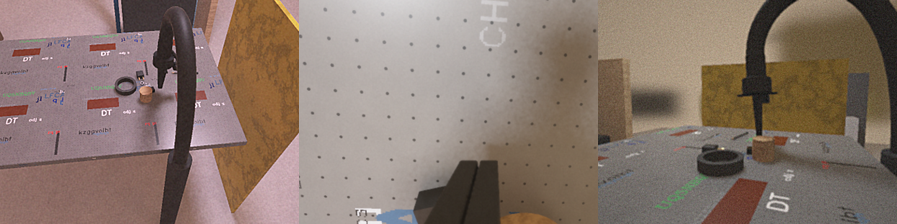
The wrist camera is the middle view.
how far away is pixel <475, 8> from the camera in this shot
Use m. 0.126
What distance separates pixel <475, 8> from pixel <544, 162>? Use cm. 7.7
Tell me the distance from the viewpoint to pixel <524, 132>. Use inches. 5.6
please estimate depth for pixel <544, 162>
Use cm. 14.5
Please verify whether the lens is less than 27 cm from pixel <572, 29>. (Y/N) Y
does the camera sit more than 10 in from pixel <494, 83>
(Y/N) N
